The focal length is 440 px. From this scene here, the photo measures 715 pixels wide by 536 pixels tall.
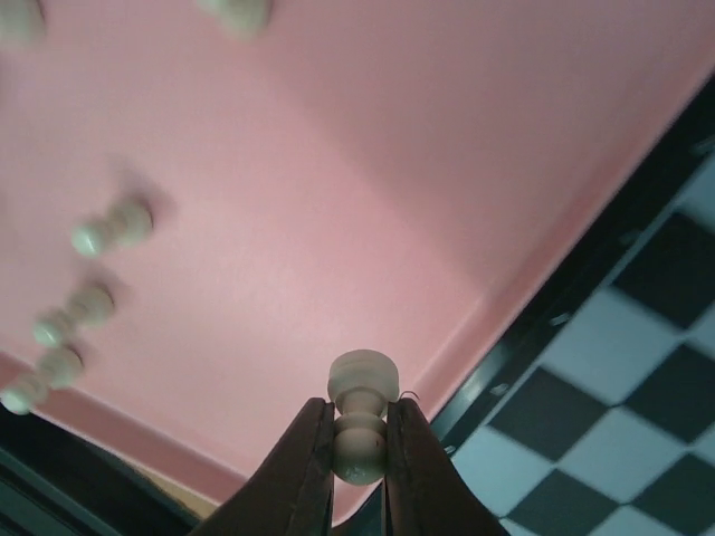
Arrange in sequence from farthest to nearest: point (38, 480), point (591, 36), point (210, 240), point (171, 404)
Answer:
point (38, 480) > point (171, 404) > point (210, 240) > point (591, 36)

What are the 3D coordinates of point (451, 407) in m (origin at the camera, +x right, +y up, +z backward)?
(0.034, -0.050, -0.157)

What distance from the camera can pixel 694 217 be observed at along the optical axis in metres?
0.127

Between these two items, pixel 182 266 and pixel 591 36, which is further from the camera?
pixel 182 266

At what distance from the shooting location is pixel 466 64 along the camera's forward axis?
0.432ft

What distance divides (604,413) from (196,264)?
15.5 cm

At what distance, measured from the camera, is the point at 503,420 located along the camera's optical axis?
0.155 meters

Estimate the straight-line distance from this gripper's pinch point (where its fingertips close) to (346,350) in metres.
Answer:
0.072

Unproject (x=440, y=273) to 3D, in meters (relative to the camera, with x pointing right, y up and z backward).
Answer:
(0.029, -0.002, -0.154)

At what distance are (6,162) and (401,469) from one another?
6.88 inches

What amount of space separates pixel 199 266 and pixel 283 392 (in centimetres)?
6.0

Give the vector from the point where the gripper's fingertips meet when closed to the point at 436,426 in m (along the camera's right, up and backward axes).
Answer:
(0.028, -0.024, -0.065)

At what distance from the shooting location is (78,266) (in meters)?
0.166

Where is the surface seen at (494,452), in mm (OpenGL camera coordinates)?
(50, -68, -160)

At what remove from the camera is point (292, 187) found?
5.87 inches

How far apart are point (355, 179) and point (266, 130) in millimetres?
33

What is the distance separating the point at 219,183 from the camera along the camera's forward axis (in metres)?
0.151

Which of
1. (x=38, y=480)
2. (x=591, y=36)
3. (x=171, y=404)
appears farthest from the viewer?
(x=38, y=480)

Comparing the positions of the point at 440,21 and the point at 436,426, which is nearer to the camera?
the point at 440,21

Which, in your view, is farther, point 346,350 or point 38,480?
point 38,480

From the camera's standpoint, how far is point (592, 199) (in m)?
0.135

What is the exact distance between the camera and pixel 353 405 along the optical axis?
0.085 metres

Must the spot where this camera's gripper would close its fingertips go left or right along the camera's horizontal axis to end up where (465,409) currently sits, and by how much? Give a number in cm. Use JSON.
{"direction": "right", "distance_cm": 3.7}

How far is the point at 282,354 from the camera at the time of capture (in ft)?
0.560

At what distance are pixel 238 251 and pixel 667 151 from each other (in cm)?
13.8

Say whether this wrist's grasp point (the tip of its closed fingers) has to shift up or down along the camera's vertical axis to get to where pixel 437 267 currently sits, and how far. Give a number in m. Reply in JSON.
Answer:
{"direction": "up", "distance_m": 0.034}

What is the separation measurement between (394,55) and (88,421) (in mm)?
186
